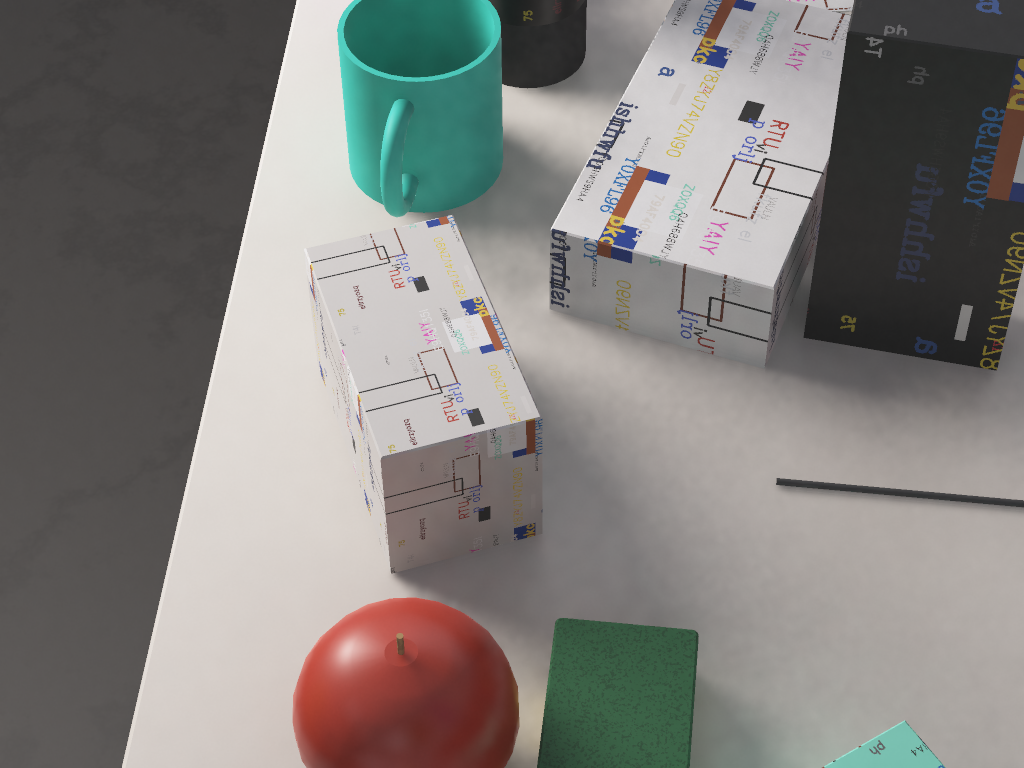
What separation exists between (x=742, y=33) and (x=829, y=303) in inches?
6.34

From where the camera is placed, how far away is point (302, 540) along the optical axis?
33.78 inches

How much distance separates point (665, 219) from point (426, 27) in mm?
173

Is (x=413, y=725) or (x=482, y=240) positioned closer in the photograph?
(x=413, y=725)

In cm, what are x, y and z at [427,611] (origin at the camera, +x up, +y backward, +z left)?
(-8.3, -74.6, 3.1)

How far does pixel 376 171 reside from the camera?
3.209 feet

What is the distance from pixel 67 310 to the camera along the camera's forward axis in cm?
186.5

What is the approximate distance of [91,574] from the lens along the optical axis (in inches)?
65.64

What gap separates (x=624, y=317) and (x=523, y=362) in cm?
5.1

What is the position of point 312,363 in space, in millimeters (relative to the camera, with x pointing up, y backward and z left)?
(9, -924, 90)

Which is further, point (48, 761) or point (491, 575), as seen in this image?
point (48, 761)

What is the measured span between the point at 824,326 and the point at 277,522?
261mm

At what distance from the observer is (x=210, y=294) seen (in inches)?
73.87

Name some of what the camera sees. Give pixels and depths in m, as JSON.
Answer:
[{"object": "box", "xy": [707, 180], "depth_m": 0.925}]

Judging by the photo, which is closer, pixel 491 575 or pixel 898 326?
pixel 491 575

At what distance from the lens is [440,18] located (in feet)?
3.251

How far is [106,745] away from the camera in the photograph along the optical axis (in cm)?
156.0

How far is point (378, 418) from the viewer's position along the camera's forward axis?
0.802 m
